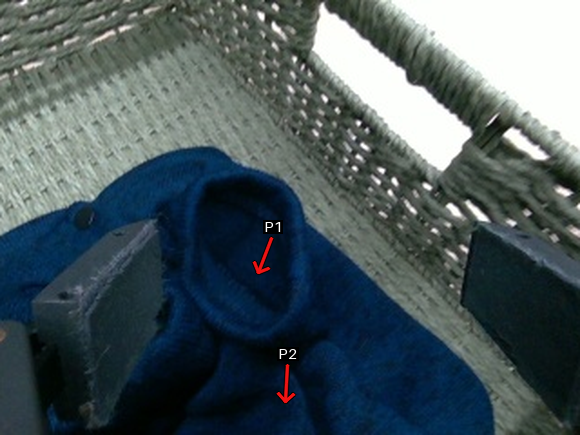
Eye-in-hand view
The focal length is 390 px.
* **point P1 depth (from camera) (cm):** 18.0
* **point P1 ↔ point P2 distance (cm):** 5.5
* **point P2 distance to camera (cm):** 15.6
